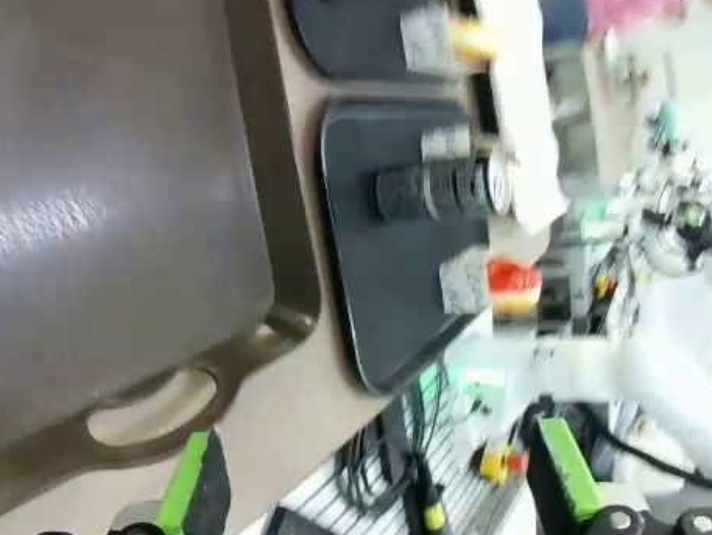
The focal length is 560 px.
Operator: So is the spot at x=167, y=304 further from the camera than 10 centimeters, would you say?
Robot: Yes.
Operator: Where along the depth axis is the spot at x=581, y=150, counting from the camera in cm?
Robot: The camera is 264.1 centimeters from the spot at x=581, y=150.
Operator: depth of the spot at x=438, y=504
Give it in cm.
Robot: Maybe 86.8 centimeters.
